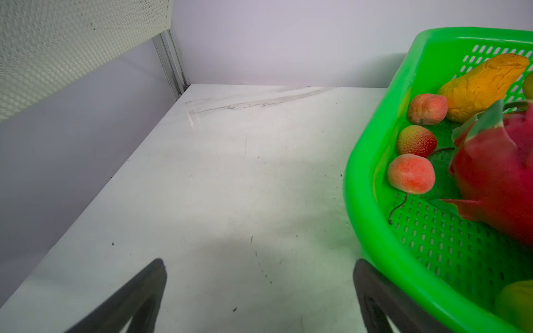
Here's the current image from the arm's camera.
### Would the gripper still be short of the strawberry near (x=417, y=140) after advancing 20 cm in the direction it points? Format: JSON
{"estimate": false}

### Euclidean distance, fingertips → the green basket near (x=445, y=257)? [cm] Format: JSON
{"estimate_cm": 17.1}

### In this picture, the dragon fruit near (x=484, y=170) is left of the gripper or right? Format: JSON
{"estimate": "right"}

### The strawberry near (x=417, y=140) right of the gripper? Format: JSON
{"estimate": true}

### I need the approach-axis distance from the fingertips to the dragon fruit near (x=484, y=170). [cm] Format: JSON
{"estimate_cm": 6.9}

